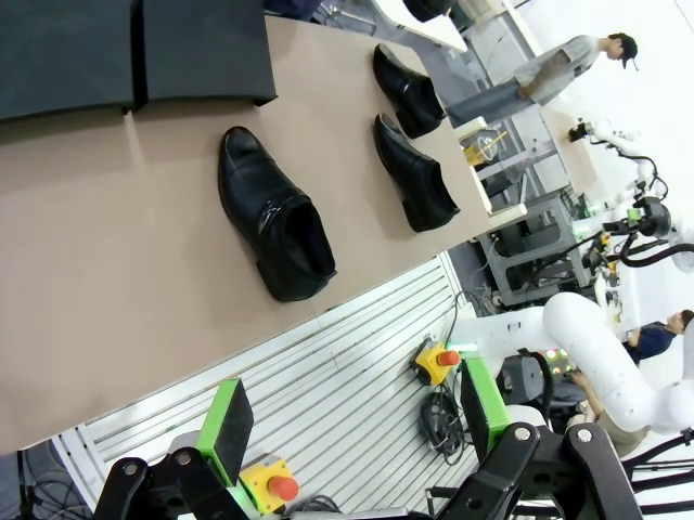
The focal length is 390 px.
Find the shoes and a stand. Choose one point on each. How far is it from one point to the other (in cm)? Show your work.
Shoes: pixel (275, 217), depth ≈ 49.4 cm
Stand: pixel (201, 49), depth ≈ 46.8 cm
Difference in the image plane ≈ 26.9 cm
Depth difference = 49.4 − 46.8 = 2.6 cm
Total distance = √(difference in the image plane² + depth difference²) = √(26.9² + 2.6²) = 27.0 cm
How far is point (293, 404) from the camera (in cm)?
68.0
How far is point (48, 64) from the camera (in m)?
0.315
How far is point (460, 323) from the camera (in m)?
1.006
